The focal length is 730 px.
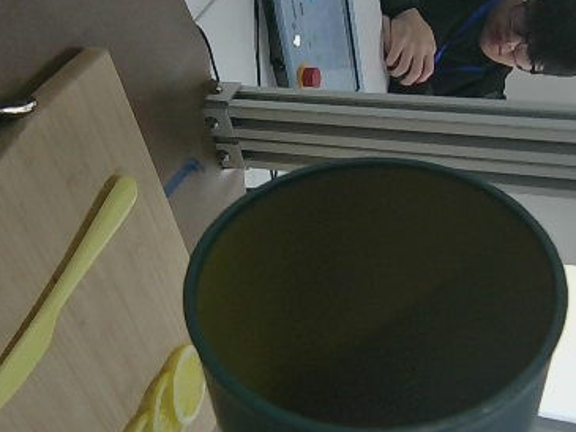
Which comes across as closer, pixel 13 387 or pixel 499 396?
pixel 499 396

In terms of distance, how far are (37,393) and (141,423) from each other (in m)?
0.105

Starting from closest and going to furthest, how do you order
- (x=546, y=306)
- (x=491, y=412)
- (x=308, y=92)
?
(x=491, y=412), (x=546, y=306), (x=308, y=92)

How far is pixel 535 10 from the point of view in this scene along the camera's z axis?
1362 millimetres

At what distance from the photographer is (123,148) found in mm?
468

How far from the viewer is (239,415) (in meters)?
0.125

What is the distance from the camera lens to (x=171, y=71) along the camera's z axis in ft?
1.746

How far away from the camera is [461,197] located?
5.93 inches

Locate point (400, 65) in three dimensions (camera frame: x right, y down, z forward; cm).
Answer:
(19.8, -26.8, 128.3)

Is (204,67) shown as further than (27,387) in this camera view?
Yes

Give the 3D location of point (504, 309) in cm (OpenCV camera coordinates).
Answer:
(4.5, 2.0, 15.0)

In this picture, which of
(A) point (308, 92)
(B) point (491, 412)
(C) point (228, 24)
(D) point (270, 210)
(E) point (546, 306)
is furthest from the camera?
(C) point (228, 24)

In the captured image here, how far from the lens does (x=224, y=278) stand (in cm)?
15.8

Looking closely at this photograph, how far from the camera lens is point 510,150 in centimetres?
48.5

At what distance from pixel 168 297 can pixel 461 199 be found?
1.341 feet

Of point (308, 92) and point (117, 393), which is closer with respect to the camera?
point (117, 393)

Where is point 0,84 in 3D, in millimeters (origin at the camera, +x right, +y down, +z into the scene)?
(-149, -69, 395)

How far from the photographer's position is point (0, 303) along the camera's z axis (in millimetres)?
394

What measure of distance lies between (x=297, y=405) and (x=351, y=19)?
949 mm

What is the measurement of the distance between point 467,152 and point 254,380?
359 millimetres

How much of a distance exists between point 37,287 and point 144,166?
4.42 inches

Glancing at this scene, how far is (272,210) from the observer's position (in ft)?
0.534

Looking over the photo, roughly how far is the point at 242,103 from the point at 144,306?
16.6 centimetres
